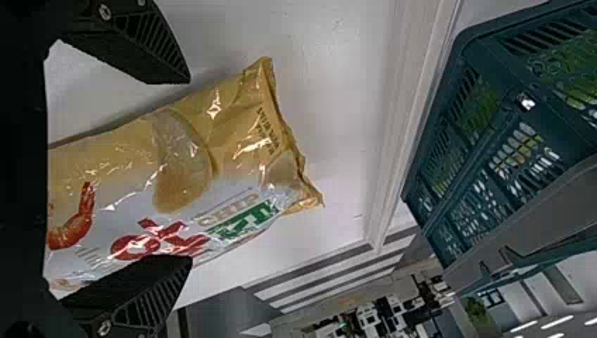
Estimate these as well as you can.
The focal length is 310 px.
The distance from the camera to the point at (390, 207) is 39.7 centimeters.
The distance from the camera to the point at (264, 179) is 20.3 centimeters.
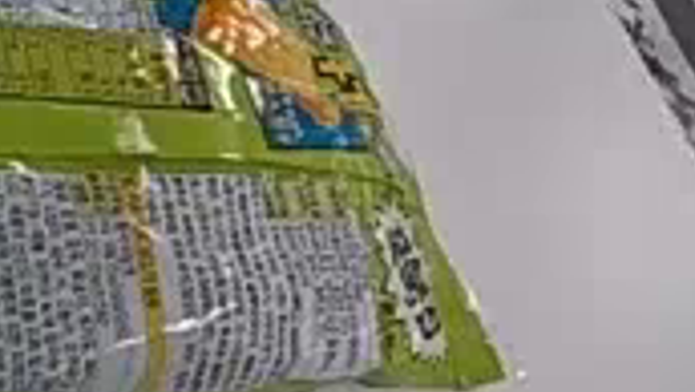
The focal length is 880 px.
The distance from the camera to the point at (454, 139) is 41.0 centimeters.
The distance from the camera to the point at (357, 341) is 24.1 centimeters.
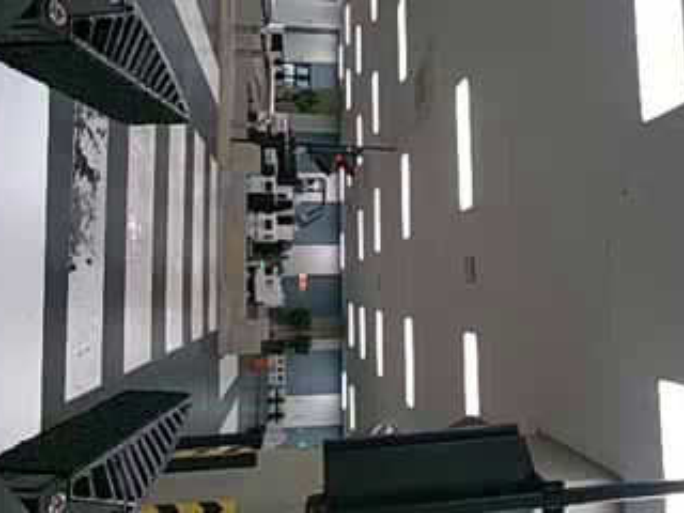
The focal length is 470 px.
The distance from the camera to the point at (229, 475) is 255.5 centimeters.
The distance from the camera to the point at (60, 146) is 220.9 centimeters.
